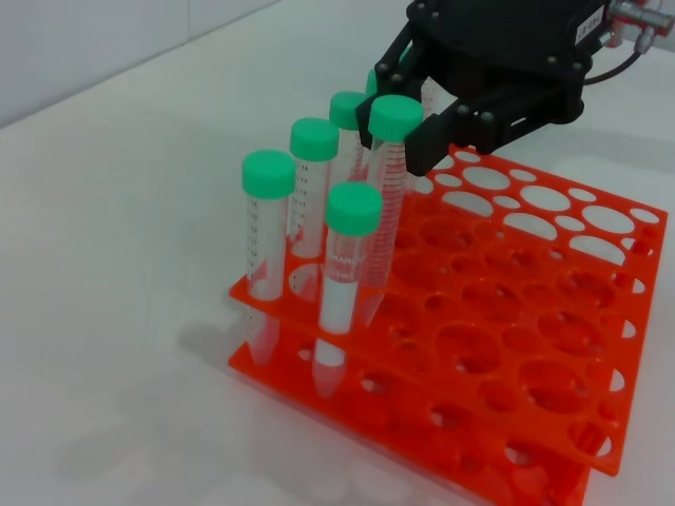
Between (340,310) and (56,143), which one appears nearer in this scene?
(340,310)

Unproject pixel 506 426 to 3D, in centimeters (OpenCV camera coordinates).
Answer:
(6.6, 6.4, 24.1)

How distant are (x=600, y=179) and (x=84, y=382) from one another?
41.2 cm

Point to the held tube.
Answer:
[388,189]

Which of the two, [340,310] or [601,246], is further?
[601,246]

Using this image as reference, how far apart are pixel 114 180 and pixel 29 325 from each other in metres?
0.136

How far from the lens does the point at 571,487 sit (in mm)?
269

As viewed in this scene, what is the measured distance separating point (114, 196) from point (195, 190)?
0.051m

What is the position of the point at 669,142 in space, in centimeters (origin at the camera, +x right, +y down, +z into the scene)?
(30.6, -10.3, 58.8)

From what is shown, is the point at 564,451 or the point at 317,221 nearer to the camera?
the point at 564,451

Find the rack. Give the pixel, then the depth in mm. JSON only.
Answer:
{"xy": [527, 316], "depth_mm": 296}

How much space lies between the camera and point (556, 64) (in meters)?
0.258

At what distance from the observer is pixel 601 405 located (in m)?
0.265

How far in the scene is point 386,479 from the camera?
274 mm

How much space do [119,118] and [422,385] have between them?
34.7 centimetres

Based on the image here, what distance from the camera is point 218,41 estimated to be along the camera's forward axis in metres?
0.636

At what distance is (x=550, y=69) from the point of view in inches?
10.14

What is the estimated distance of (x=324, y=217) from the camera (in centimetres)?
29.5

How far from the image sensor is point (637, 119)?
620 millimetres
